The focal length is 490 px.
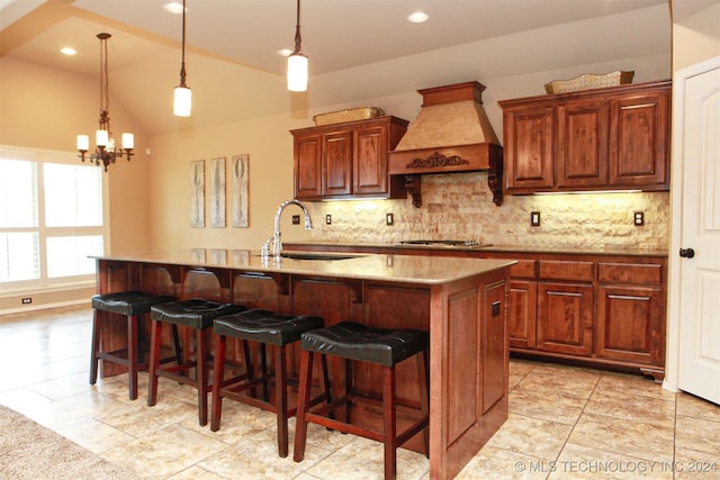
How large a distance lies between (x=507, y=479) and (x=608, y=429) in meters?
0.91

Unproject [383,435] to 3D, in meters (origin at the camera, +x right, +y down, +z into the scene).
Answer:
(0.10, 0.87, 2.17)

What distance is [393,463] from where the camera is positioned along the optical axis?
2162 millimetres

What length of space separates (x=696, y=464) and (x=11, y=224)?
743 centimetres

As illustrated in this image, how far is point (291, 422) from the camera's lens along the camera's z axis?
290 cm

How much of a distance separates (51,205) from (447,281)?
260 inches

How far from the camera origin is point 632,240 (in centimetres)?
430

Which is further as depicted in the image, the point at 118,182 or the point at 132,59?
the point at 118,182

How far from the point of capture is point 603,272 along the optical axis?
3775 mm

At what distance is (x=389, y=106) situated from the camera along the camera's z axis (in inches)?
221

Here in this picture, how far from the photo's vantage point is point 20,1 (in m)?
3.67

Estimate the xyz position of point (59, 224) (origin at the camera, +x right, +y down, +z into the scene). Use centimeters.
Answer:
(-420, -22, 680)

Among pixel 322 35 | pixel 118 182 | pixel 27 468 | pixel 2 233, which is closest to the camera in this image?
pixel 27 468

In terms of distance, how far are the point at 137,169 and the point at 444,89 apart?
5.33m

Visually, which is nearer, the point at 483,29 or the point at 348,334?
the point at 348,334

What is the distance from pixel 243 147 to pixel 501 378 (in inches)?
204

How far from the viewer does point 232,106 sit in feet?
21.6

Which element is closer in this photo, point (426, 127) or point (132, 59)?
point (426, 127)

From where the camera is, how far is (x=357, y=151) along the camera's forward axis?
5402 mm

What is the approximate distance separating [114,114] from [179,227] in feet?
6.43

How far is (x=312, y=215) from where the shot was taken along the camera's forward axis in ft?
20.8

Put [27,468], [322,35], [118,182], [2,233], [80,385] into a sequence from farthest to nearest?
[118,182]
[2,233]
[322,35]
[80,385]
[27,468]

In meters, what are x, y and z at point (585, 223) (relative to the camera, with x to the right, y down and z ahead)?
(2.09, -0.16, 4.51)
